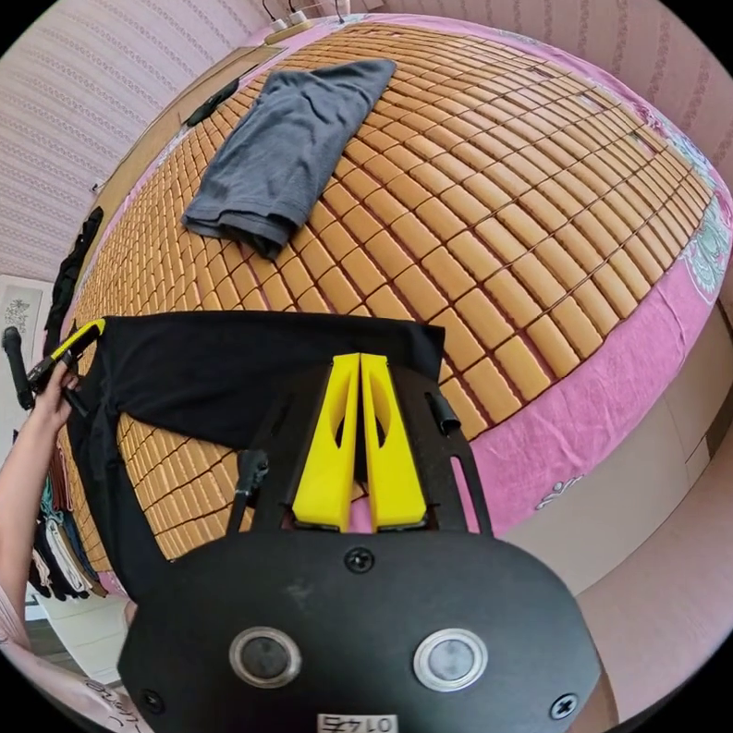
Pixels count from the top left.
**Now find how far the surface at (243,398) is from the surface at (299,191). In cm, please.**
Roughly 20.3 centimeters.

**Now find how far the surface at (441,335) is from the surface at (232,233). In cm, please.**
Roughly 25.9 centimeters.

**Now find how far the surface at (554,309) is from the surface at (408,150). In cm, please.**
Roughly 20.2 centimeters.

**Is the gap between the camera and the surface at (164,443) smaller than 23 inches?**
Yes.

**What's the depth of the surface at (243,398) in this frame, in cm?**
It's about 22.3 centimeters away.

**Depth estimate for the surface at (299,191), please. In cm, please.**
About 20.7 centimeters.

